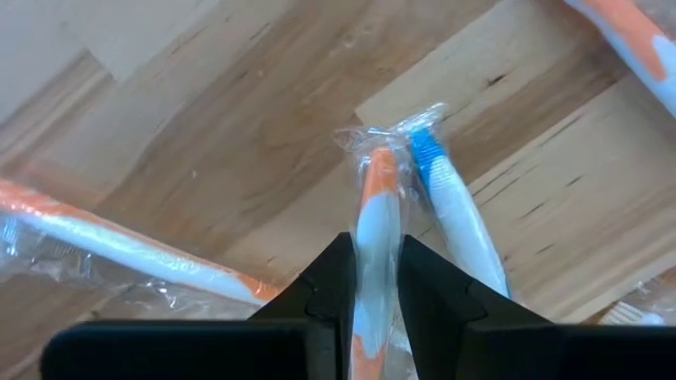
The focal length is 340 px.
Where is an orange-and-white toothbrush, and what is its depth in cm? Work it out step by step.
Location: (59, 220)
Edge pixels: (126, 267), (139, 234)
Apparent size = √((139 − 126)² + (267 − 234)²) = 35 px
True size ≈ 1.0 cm
Depth = focal length × true size ÷ apparent size = 340 × 1.0 ÷ 35 = 9.7 cm
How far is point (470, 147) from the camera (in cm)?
10.9
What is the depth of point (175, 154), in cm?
9.8
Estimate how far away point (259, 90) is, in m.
0.095
